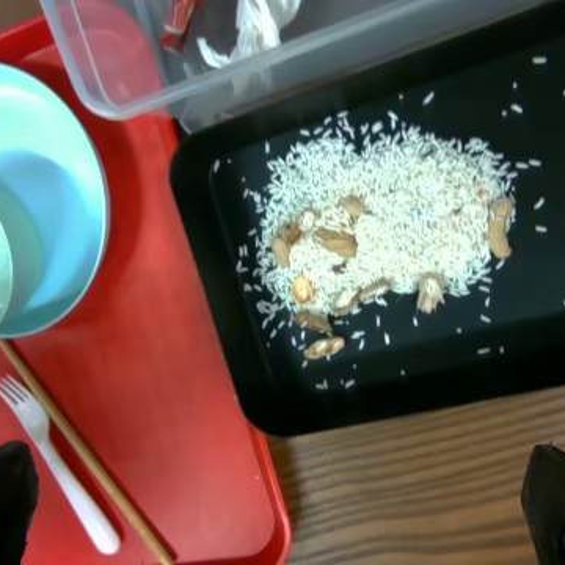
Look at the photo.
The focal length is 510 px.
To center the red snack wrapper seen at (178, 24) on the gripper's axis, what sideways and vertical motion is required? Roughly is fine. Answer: left: 6 centimetres / up: 8 centimetres
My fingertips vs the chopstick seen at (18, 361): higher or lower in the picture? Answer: lower
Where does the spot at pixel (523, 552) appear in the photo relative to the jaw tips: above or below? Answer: below
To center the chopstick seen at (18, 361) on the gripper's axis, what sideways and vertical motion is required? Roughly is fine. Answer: left: 20 centimetres / down: 14 centimetres
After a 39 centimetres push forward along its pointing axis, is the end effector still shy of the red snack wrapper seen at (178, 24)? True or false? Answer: false
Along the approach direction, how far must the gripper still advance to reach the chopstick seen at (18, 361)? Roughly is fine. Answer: roughly 25 centimetres
